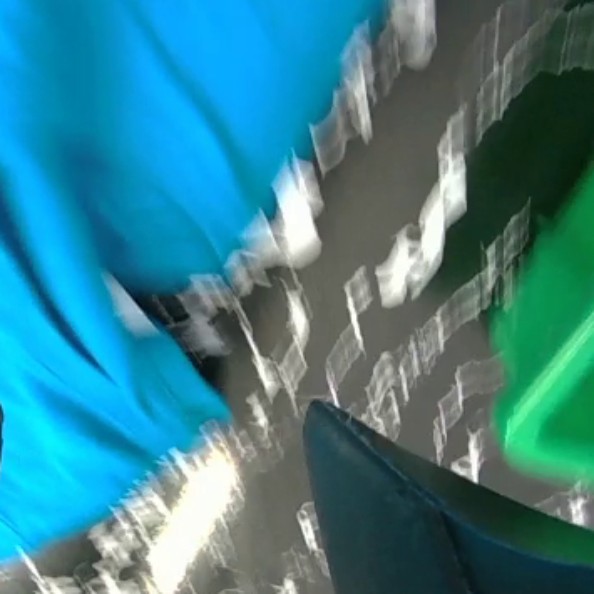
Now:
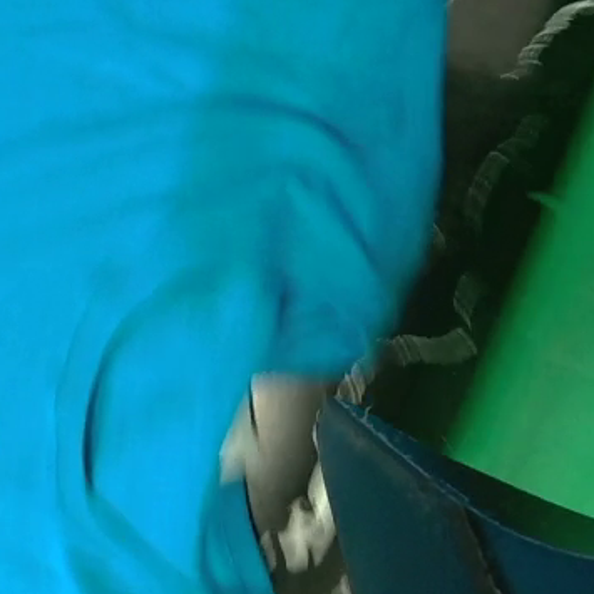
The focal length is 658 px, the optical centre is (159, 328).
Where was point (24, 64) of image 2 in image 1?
out of view
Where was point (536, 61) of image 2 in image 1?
out of view
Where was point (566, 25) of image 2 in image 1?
out of view
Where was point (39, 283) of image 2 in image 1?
out of view
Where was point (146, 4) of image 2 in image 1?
out of view
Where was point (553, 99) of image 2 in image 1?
out of view
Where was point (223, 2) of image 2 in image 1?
out of view
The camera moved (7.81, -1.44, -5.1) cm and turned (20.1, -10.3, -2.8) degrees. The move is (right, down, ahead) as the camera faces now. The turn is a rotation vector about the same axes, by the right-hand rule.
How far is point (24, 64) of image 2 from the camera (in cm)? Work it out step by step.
Match in image 1: out of view, so can't triangulate
Estimated depth ≈ 26.3 cm
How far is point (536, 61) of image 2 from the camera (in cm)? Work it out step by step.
Match in image 1: out of view, so can't triangulate
Estimated depth ≈ 22.0 cm
